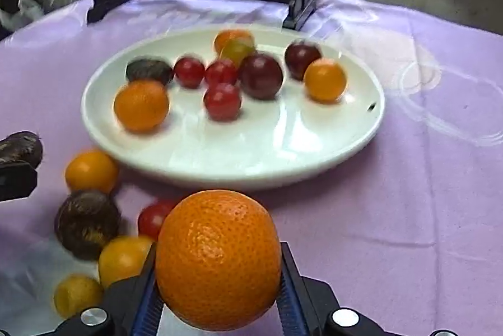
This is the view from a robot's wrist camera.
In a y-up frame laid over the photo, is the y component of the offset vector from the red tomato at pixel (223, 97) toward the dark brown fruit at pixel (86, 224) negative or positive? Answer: negative
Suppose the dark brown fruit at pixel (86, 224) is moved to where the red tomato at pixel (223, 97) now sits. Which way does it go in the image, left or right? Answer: right
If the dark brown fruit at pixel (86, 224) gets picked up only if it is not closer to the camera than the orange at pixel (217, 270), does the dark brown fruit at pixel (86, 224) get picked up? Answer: yes
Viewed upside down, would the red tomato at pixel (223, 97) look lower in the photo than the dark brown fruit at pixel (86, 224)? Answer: yes
